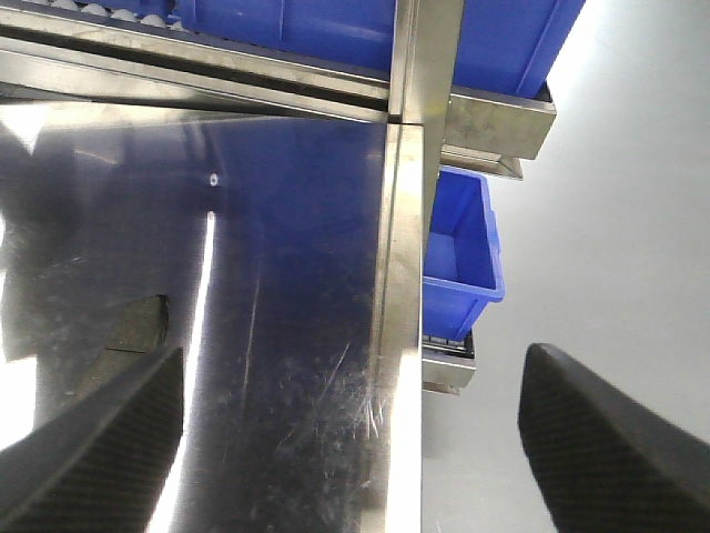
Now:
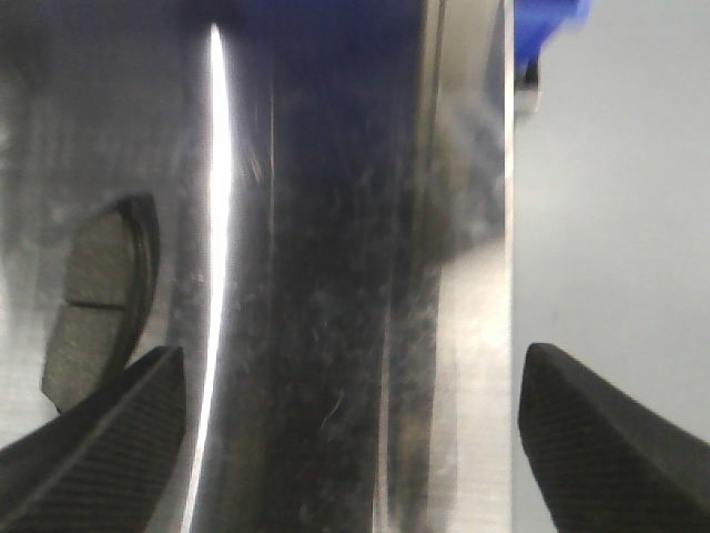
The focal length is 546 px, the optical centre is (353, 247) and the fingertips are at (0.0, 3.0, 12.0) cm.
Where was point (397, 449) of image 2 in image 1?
[334, 465]
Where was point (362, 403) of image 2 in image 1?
[310, 432]
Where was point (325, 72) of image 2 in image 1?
[307, 238]
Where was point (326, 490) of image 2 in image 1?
[274, 495]
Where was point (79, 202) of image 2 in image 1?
[127, 296]
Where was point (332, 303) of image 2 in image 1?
[296, 365]
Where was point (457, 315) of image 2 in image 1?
[384, 377]
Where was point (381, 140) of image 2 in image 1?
[340, 274]
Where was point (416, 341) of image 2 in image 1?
[353, 392]
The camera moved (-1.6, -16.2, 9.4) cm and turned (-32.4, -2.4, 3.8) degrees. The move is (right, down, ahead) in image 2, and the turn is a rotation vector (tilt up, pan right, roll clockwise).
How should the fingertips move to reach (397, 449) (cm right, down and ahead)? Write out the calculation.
Same point in image 1: (334, 465)
Lens distortion: small
Without the rotation = (334, 465) rotated by (32.4, 2.4, -3.8) degrees = (361, 145)
Parallax in y = 145 - 449 = -304 px
Pixels from centre = 145 - 247 = -102 px
Depth = (focal length * move down - pixels from centre * move ahead) / parallax = (546 * (-16.2) - (-102) * 9.4) / (-304) = (-8845.2 - (-958.8)) / (-304) = -7886.4 / (-304) = 25.9 cm
Right of the camera = (x - centre x) * depth / focal length = (397 - 353) * 25.9 / 546 = 2.1 cm
Down from the camera = (y - centre y) * depth / focal length = (449 - 247) * 25.9 / 546 = 9.6 cm
From the fingertips = (right, down, depth) - fingertips = (2.1, 9.6, 25.9) - (0.0, 3.0, 12.0) = (2.1, 6.6, 13.9) cm
Is that point where the fingertips would close? no
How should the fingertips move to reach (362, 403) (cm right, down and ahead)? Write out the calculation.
Same point in image 1: (310, 432)
Lens distortion: small
Without the rotation = (310, 432) rotated by (32.4, 2.4, -3.8) degrees = (336, 116)
Parallax in y = 116 - 403 = -287 px
Pixels from centre = 116 - 247 = -131 px
Depth = (focal length * move down - pixels from centre * move ahead) / parallax = (546 * (-16.2) - (-131) * 9.4) / (-287) = (-8845.2 - (-1231.4)) / (-287) = -7613.8 / (-287) = 26.5 cm
Right of the camera = (x - centre x) * depth / focal length = (362 - 353) * 26.5 / 546 = 0.4 cm
Down from the camera = (y - centre y) * depth / focal length = (403 - 247) * 26.5 / 546 = 7.6 cm
From the fingertips = (right, down, depth) - fingertips = (0.4, 7.6, 26.5) - (0.0, 3.0, 12.0) = (0.4, 4.6, 14.5) cm
Is that point where the fingertips would close? no
